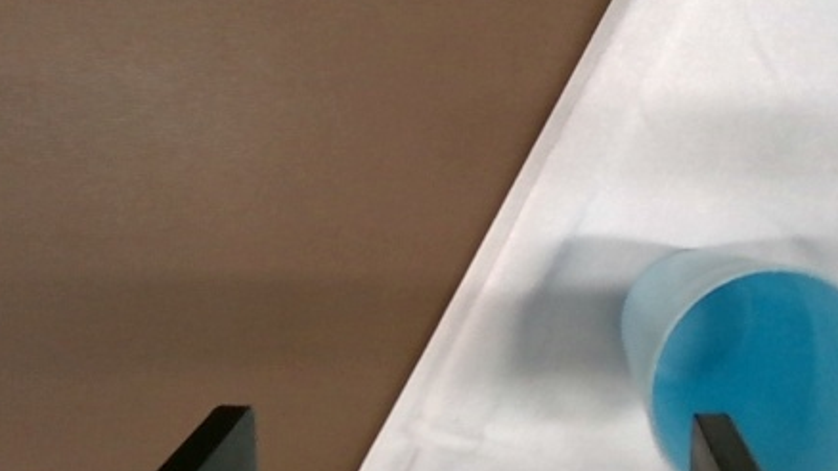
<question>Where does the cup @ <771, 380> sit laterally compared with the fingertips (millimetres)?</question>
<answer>right: 106 mm</answer>
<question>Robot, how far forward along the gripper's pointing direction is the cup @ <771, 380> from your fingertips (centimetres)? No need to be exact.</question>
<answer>11 cm</answer>
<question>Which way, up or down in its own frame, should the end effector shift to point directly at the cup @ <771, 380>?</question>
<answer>down</answer>
